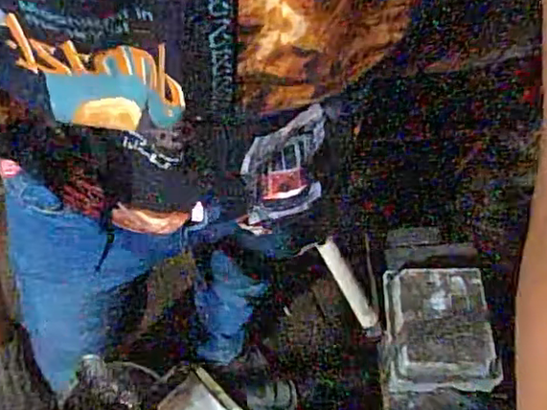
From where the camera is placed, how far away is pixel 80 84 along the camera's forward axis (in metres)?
0.345

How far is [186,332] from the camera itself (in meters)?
0.617

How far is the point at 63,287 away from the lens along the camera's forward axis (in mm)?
590

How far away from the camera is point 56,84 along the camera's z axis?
1.146 feet

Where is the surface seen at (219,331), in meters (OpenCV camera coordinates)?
(-0.055, 0.131, 0.625)

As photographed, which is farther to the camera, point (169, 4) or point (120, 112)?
point (120, 112)

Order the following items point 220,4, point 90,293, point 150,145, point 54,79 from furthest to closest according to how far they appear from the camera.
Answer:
1. point 90,293
2. point 150,145
3. point 54,79
4. point 220,4

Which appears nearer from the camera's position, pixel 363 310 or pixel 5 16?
pixel 5 16

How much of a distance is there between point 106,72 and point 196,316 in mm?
346

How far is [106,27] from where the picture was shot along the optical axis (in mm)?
294

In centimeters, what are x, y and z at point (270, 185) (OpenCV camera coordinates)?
(-0.2, -1.7, 51.7)

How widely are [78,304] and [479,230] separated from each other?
0.411 metres

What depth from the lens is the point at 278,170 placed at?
20.08 inches

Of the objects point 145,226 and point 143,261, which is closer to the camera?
point 145,226

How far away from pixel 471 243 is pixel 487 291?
0.167 ft

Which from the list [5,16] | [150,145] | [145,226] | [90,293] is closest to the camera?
[5,16]

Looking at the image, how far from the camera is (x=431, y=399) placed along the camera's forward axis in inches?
24.41

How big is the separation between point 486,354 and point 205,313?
287 millimetres

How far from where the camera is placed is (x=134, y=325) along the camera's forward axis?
0.607 m

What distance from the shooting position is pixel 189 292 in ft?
2.045

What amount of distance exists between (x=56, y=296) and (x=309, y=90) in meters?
0.372

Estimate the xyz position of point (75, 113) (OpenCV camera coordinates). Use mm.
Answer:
(-121, -56, 368)

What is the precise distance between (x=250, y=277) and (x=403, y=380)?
0.614 feet
